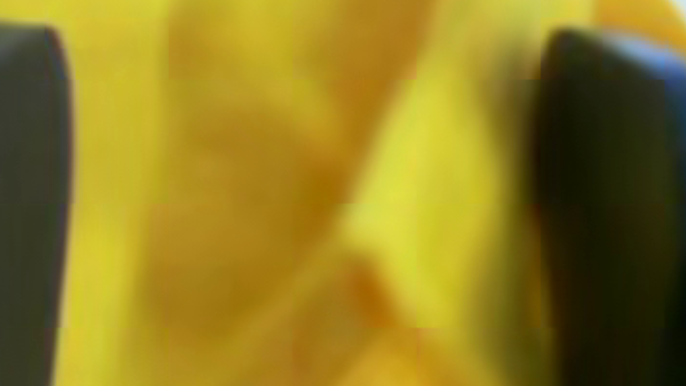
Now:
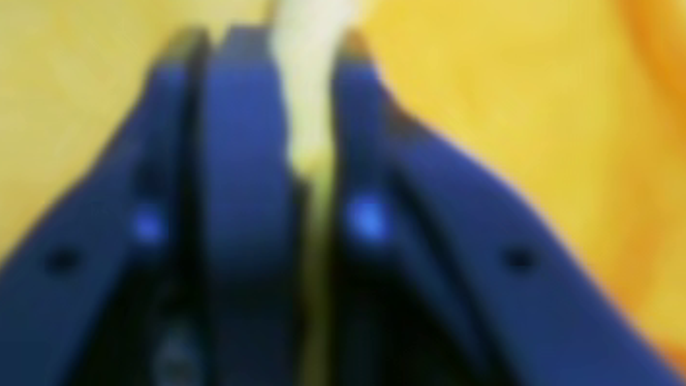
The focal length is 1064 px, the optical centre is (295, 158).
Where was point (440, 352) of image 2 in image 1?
on the gripper
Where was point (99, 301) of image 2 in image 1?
on the gripper
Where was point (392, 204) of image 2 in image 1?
on the gripper
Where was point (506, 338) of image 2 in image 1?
on the gripper
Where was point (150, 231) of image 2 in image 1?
on the gripper
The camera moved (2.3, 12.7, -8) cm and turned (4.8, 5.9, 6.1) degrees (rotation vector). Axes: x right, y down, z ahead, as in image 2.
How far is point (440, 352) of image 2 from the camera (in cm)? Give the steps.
Match in image 1: it moves with the camera, so can't triangulate
Depth ≈ 8.1 cm
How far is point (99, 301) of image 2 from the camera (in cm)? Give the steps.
Match in image 1: it moves with the camera, so can't triangulate
Depth ≈ 7.9 cm
